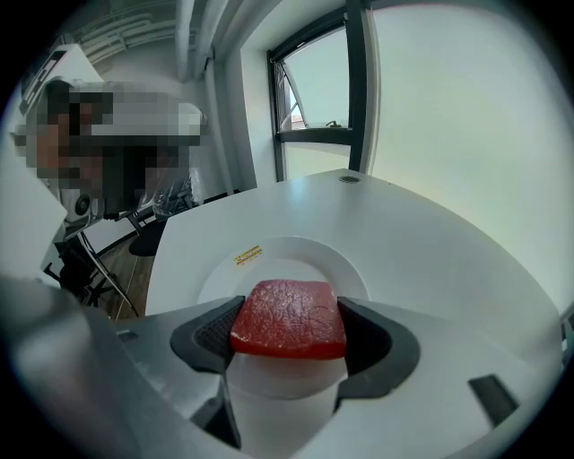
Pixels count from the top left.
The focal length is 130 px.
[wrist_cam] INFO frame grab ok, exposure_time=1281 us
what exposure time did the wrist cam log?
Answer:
The wrist cam logged an exposure time of 1281 us.
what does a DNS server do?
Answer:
It translates domain names into IP addresses so computers can find each other on a network.
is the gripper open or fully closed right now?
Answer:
Partly open, around an object
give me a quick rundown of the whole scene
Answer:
A gripper with dark fingers is holding a red block-like item above a white plate on a white table. Behind the table are frosted window panels with a dark frame, one of them open. On the left there's a pixelated area, some dark chairs and pipes along the wall and ceiling.
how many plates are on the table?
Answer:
There is one plate on the table.
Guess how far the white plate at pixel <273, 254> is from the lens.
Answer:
Relative to the camera, the white plate at pixel <273, 254> sits at a depth of 6.2 inches.
